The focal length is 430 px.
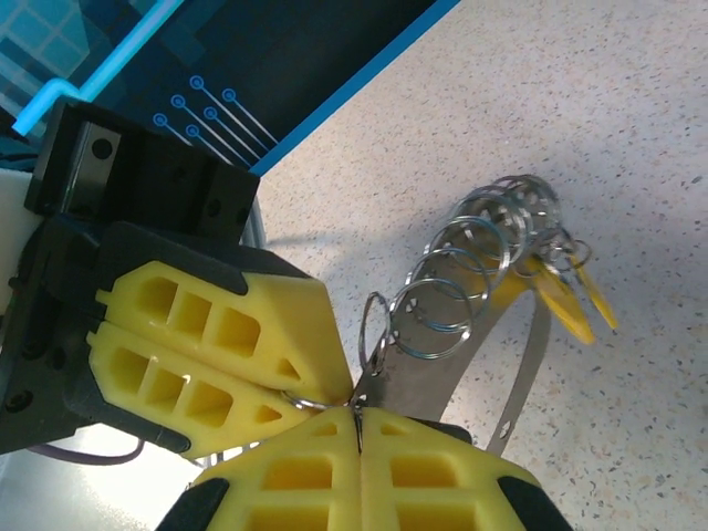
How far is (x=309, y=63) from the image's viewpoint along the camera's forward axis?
23.30 inches

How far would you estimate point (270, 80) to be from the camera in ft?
1.941

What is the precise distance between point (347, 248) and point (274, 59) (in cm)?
33.1

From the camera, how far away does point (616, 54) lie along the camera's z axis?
12.92 inches

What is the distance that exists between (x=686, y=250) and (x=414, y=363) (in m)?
0.197

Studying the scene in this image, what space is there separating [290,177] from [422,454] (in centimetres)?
50.4

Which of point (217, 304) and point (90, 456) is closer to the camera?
point (217, 304)

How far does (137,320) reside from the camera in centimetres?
11.1

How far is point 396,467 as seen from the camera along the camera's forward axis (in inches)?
2.80

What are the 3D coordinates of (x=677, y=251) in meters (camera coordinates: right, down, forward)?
(0.173, -0.010, 0.230)

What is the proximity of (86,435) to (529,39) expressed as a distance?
2.084 ft

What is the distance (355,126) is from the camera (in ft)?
1.675

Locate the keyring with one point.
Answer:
(477, 264)

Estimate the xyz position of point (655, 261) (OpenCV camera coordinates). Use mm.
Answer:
(164, -5, 234)

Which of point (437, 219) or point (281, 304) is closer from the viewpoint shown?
point (281, 304)

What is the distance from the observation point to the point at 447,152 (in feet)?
1.274

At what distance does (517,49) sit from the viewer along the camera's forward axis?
40.5cm

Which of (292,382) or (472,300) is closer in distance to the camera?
(292,382)
